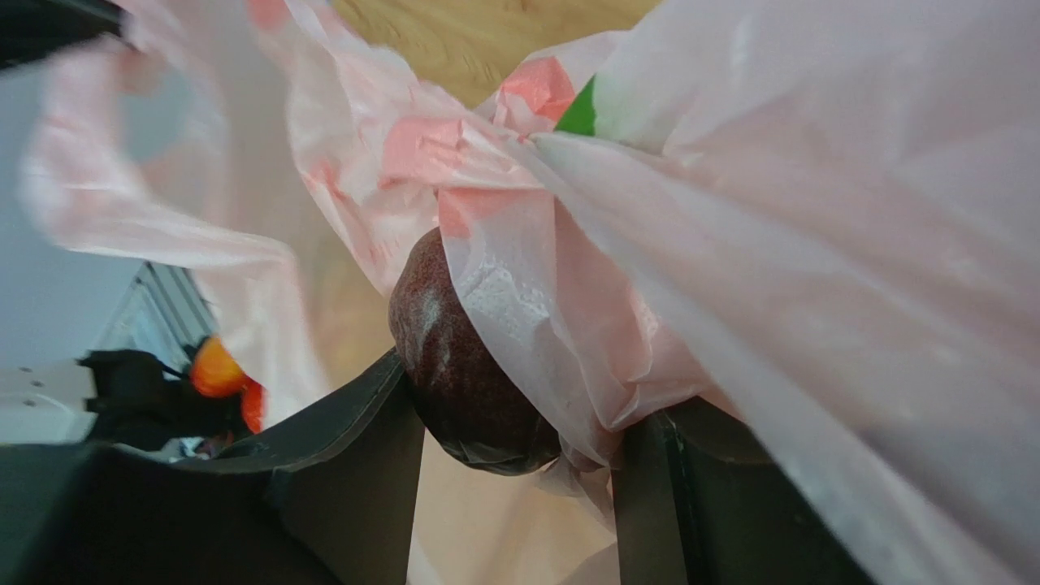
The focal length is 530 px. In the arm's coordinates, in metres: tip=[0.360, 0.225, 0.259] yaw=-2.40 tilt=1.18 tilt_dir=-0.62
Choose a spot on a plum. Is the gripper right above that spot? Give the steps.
Plum: pixel (453, 366)
Spot straight below the gripper: (511, 350)
Gap right in the picture ~ 0.009 m (as if seen from straight overhead; perspective puts the point's pixel left of the landing spot)
Gap up in the picture ~ -0.010 m
Picture right, in the arm's axes = (cos(yaw), sin(yaw)) = (cos(-2.40), sin(-2.40)) = (-0.737, -0.675)
Picture up, in the arm's axes = (-sin(yaw), cos(yaw)) = (0.675, -0.737)
Move = gap right * picture right + gap up * picture up = 0.009 * (-0.737, -0.675) + (-0.010) * (0.675, -0.737) = (-0.013, 0.001) m
Goal = tip + move = (0.360, 0.225) + (-0.013, 0.001) = (0.347, 0.226) m
Length of the move = sqrt((-0.013)**2 + 0.001**2) = 0.013 m
Lined up (within 0.02 m)? 0.013 < 0.02, so yes
